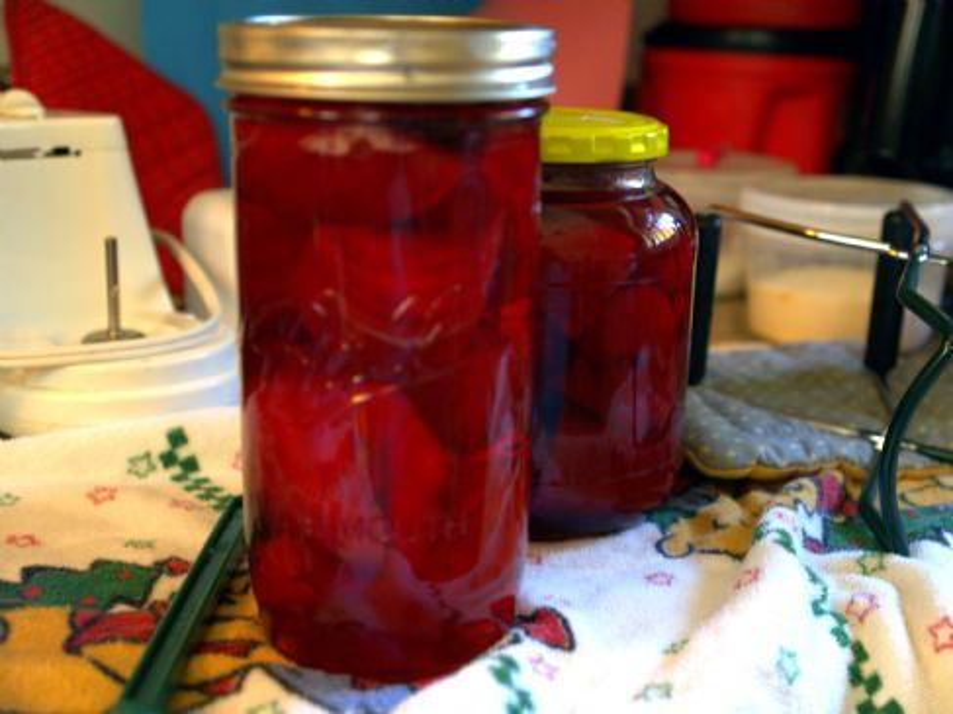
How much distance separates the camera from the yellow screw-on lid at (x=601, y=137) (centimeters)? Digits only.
64.4
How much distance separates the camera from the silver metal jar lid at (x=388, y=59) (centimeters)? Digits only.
51.6
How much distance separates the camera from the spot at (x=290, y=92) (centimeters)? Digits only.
52.4
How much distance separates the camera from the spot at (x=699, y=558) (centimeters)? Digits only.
68.1
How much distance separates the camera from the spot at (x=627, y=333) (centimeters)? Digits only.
66.7
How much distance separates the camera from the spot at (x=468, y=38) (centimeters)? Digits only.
52.4
